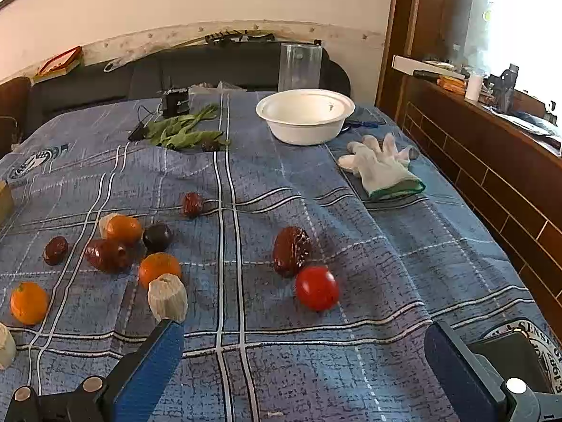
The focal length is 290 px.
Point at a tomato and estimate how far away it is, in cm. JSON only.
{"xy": [317, 288], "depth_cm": 19.2}
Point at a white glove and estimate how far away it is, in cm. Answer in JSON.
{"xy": [380, 167], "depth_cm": 33.4}
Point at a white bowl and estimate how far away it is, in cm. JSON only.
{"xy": [319, 107], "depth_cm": 45.4}
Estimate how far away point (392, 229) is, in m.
0.279
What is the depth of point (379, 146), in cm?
40.4
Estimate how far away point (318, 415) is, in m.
0.132
